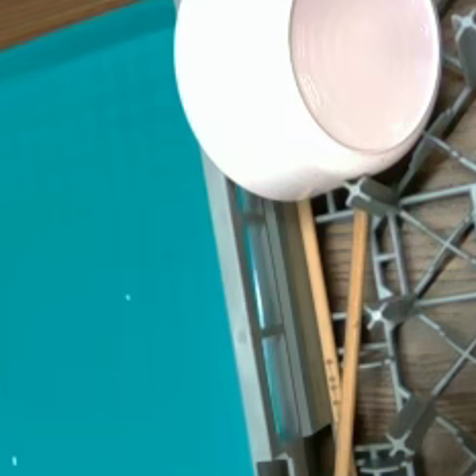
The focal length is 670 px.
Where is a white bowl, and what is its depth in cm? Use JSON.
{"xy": [313, 56], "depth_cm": 24.1}
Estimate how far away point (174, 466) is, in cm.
41.2
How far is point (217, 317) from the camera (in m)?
0.394
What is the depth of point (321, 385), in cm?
33.7
